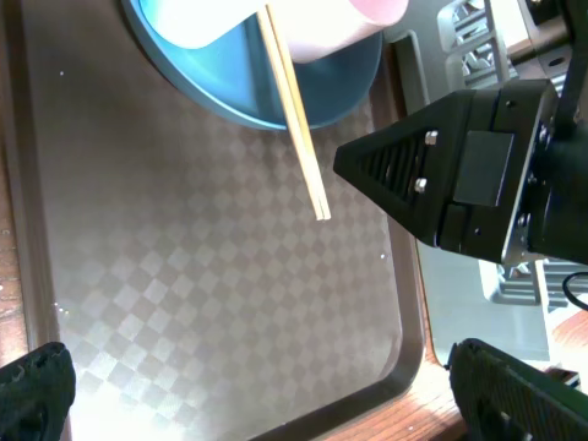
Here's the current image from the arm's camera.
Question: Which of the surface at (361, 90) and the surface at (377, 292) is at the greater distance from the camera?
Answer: Checking the surface at (361, 90) against the surface at (377, 292), the farther from the camera turns out to be the surface at (377, 292).

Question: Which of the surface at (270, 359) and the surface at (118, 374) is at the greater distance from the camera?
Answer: Checking the surface at (270, 359) against the surface at (118, 374), the farther from the camera turns out to be the surface at (270, 359).

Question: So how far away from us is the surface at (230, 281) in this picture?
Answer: The surface at (230, 281) is at a depth of 26.9 cm.

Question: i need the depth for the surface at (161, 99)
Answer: The surface at (161, 99) sits 25.1 cm from the camera.

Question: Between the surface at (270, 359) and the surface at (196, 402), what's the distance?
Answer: A straight line from the surface at (270, 359) to the surface at (196, 402) would be 5.9 cm long.

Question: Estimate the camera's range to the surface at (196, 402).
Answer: In camera coordinates, the surface at (196, 402) has a depth of 24.6 cm.

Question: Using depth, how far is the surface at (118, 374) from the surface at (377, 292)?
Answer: Between the surface at (118, 374) and the surface at (377, 292), the distance is 21.9 cm.

